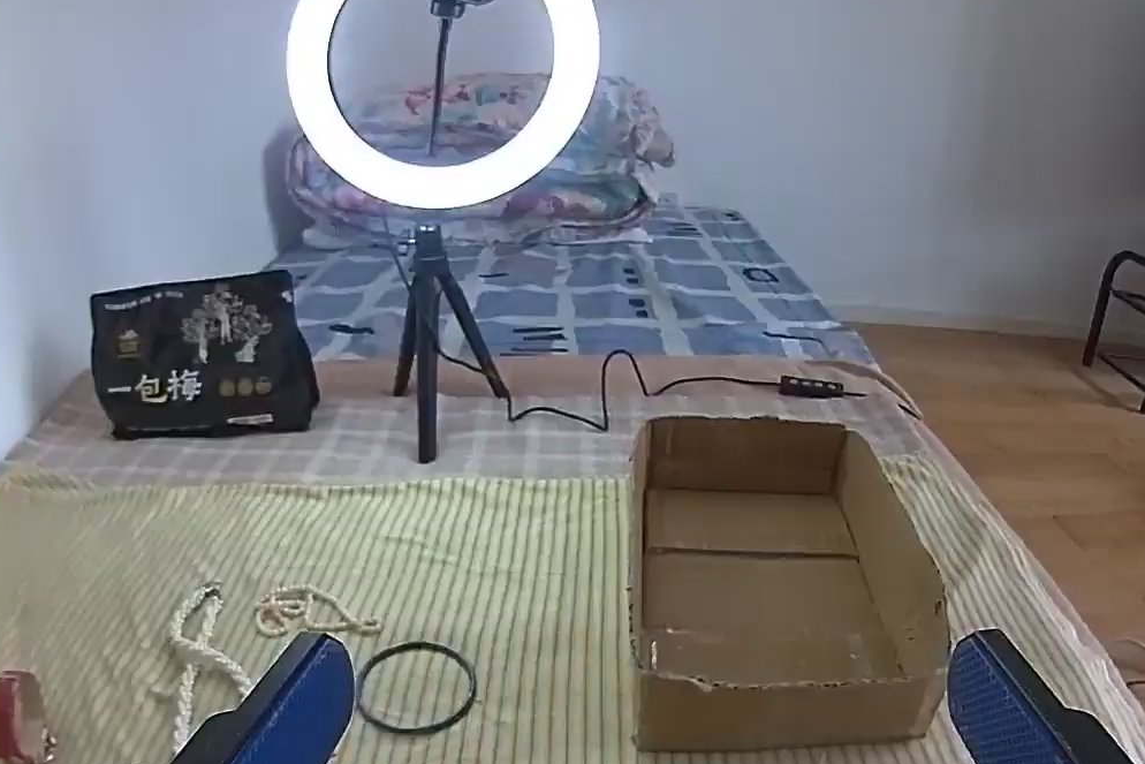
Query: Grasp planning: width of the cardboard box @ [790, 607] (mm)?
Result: It's about 194 mm across.
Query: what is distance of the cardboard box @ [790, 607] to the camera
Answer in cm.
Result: That's 44 cm.
